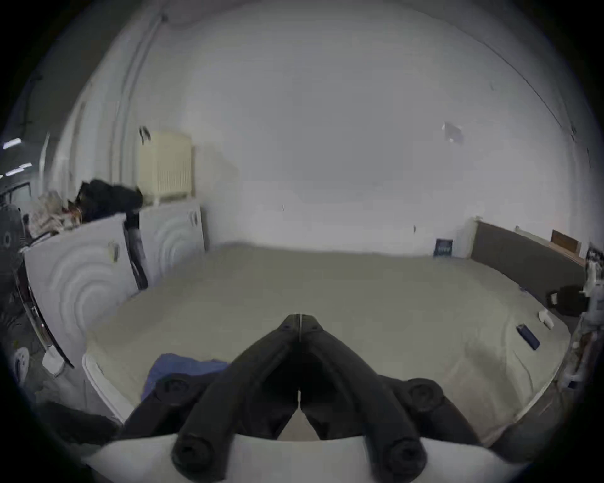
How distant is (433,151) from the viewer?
97.4 centimetres

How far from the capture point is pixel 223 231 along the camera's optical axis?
137.2cm

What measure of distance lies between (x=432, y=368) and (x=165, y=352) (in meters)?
0.72

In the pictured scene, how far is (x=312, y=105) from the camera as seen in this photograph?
1.02 meters

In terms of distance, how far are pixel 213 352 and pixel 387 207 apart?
125.1 cm

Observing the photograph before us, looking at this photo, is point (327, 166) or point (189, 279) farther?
point (327, 166)

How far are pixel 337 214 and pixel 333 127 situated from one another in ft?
2.01

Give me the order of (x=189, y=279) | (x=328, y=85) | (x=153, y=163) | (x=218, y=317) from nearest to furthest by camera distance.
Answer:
(x=218, y=317) < (x=189, y=279) < (x=153, y=163) < (x=328, y=85)

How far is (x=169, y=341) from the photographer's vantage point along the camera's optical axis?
372 millimetres

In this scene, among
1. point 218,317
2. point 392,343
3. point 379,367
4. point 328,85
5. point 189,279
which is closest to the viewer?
point 379,367

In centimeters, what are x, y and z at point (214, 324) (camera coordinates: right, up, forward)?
(-27.9, -26.2, 48.3)

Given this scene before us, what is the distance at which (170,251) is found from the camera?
2.953 feet

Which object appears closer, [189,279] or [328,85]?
[189,279]

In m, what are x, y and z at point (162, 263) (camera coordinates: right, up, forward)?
(-0.814, -0.126, 0.827)

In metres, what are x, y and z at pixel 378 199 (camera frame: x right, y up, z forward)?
(0.528, 0.298, 1.139)

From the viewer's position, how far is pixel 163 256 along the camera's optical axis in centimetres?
83.8

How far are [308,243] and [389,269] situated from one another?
58.9 cm

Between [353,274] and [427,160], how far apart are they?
1.00 meters

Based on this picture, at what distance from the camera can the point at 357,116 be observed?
3.293ft

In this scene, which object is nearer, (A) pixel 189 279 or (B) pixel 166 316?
(B) pixel 166 316

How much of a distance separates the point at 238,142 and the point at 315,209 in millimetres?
783

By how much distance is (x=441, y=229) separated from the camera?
111.1 cm

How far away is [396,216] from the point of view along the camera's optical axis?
45.22 inches
